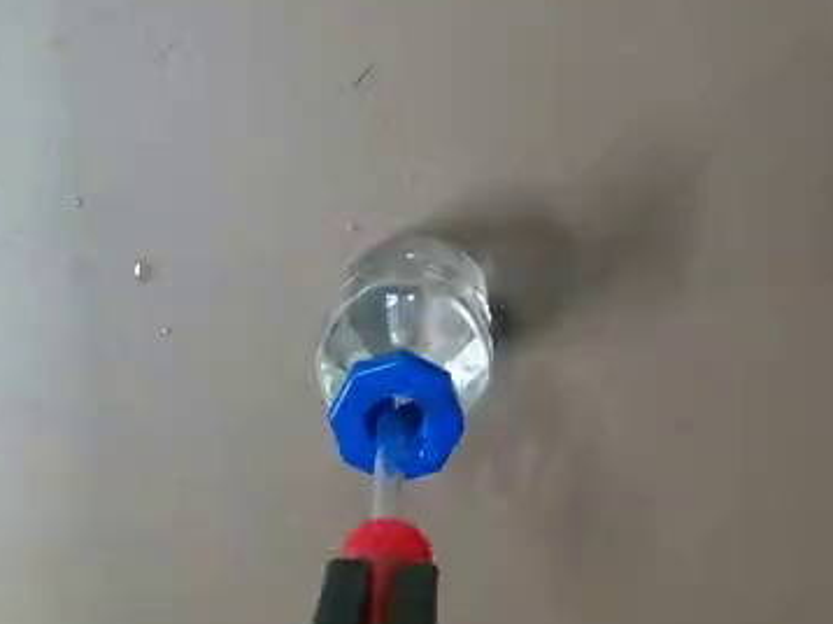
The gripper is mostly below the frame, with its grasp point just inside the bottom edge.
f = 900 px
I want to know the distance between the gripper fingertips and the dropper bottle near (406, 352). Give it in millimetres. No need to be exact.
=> The straight-line distance between the gripper tips and the dropper bottle near (406, 352) is 97 mm.
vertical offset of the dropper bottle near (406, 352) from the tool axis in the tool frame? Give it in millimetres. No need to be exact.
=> The TCP, moving up or down in the tool frame to center on the dropper bottle near (406, 352), needs to go 27 mm up.
